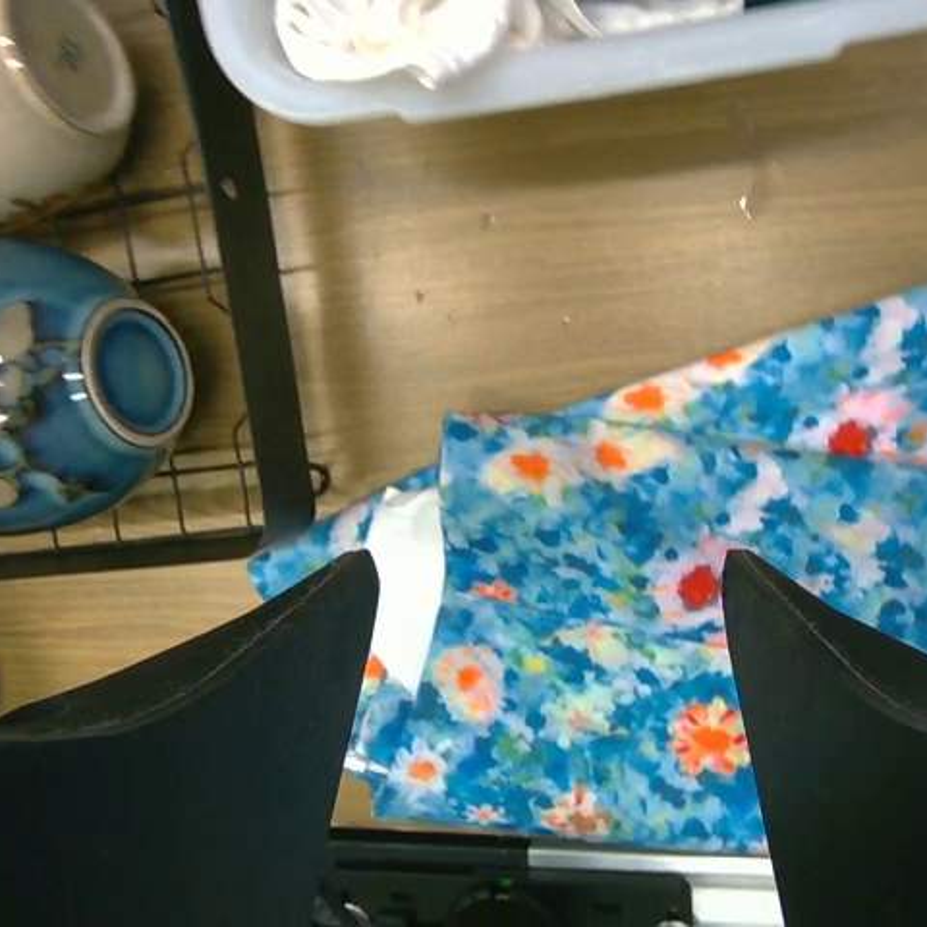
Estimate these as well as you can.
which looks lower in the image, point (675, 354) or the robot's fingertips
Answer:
The robot's fingertips
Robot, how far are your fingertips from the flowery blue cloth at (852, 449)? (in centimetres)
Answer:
23.8 cm
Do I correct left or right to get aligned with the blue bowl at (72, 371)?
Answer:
Left
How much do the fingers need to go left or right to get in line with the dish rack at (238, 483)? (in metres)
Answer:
Left 0.166 m
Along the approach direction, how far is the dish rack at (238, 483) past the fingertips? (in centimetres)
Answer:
16.3 cm
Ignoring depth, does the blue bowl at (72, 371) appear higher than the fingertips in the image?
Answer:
Yes
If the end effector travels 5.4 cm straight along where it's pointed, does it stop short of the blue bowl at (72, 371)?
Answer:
Yes
